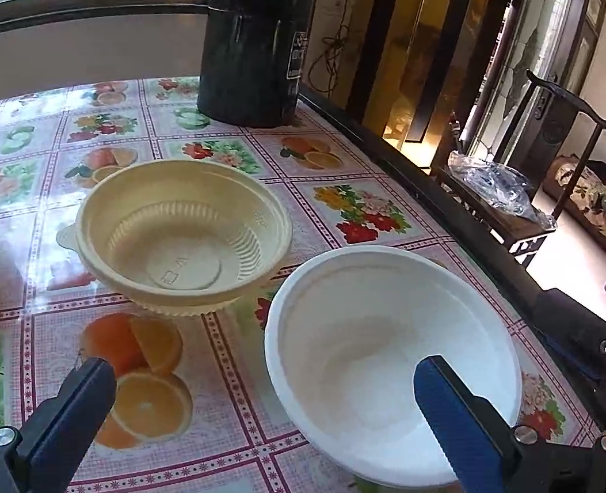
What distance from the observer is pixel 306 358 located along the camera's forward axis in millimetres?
200

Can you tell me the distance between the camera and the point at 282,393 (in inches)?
5.57

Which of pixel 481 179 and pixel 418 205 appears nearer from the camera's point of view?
pixel 418 205

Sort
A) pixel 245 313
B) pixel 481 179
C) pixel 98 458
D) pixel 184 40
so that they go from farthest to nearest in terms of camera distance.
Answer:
pixel 481 179 > pixel 184 40 > pixel 245 313 > pixel 98 458

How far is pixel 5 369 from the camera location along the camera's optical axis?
0.149 meters

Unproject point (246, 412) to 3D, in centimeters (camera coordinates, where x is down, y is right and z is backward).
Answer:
(9.3, -3.0, -18.1)

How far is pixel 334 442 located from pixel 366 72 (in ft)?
4.856

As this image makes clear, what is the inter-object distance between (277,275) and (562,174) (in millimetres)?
3642

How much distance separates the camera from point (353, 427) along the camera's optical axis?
0.186 meters

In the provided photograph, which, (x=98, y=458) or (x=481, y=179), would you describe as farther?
(x=481, y=179)

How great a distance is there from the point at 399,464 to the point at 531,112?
1.702m

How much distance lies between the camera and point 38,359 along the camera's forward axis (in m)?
0.163

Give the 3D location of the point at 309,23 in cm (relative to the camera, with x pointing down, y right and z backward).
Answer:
(-30.6, 1.7, -42.1)

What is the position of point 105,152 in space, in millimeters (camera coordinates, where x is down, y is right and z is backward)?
(-109, -222, -350)

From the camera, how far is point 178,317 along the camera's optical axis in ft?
0.717

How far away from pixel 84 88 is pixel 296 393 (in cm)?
59.7

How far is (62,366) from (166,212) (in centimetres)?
15.0

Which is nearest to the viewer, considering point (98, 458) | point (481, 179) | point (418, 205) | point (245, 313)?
point (98, 458)

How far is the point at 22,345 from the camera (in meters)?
0.165

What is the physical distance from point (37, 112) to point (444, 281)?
575mm

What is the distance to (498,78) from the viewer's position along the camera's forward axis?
6.212 ft

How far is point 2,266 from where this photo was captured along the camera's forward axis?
7.88 inches

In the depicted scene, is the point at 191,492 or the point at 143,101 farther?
the point at 143,101
